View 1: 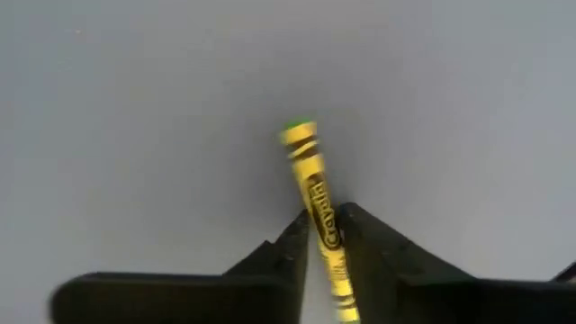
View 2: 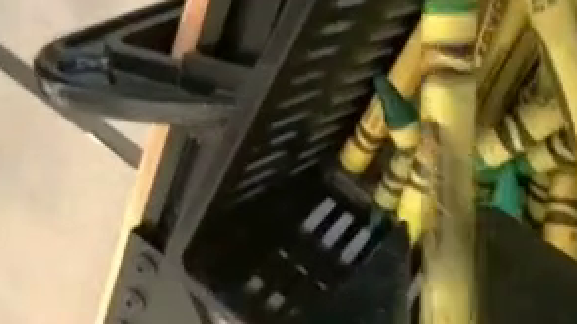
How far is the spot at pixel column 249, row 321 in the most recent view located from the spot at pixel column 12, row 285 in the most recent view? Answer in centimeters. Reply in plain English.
In the real scene, the spot at pixel column 249, row 321 in the most recent view and the spot at pixel column 12, row 285 in the most recent view are separated by 208.7 cm, point to point.

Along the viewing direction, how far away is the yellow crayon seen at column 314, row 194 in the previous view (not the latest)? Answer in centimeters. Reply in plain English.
The camera's distance to the yellow crayon seen at column 314, row 194 in the previous view (not the latest) comes out to 9.0 cm.

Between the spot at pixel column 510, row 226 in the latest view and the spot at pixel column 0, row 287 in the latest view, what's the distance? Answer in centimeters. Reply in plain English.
Taking depth into account, the spot at pixel column 510, row 226 in the latest view and the spot at pixel column 0, row 287 in the latest view are 223.2 cm apart.

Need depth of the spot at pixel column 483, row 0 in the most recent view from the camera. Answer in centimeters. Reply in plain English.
The photo places the spot at pixel column 483, row 0 in the most recent view at a depth of 13.7 cm.

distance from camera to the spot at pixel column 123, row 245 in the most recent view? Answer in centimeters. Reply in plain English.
The spot at pixel column 123, row 245 in the most recent view sits 24.2 cm from the camera.

